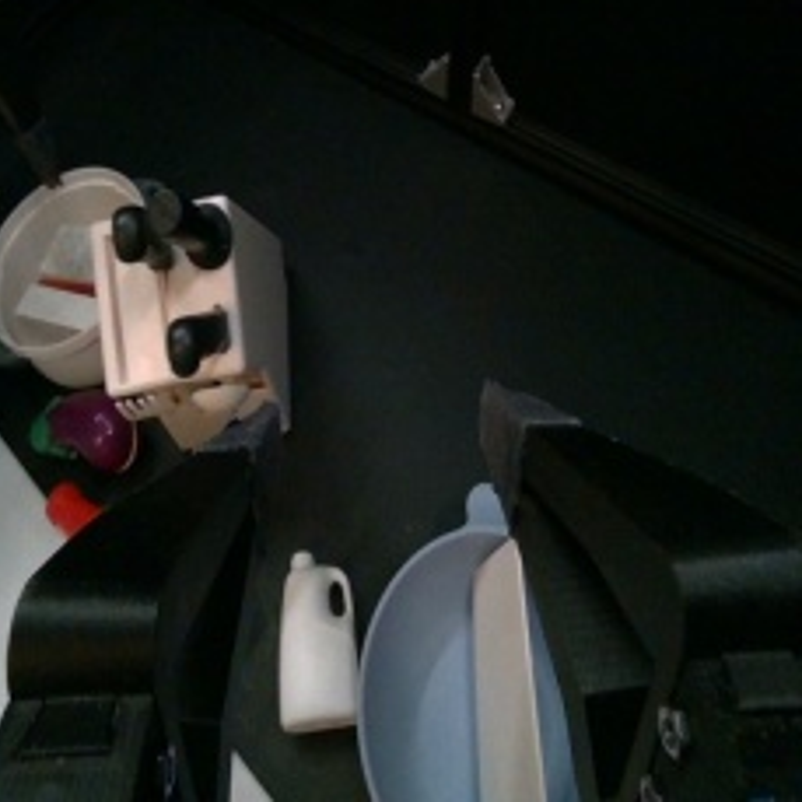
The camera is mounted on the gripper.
Question: From this photo, how wide is the small white bottle in cm?
Answer: 3.9

Question: What's the camera depth reading for the small white bottle in cm?
Answer: 29.7

